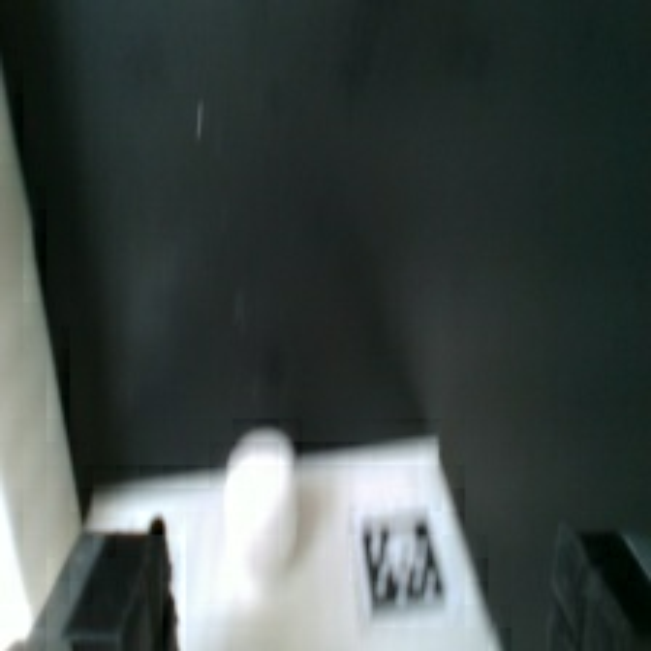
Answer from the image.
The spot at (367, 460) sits 16cm from the camera.
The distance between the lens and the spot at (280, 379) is 15cm.
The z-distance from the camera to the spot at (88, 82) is 12cm.
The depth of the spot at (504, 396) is 16cm.
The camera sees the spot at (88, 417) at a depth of 14cm.
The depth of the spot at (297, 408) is 15cm.
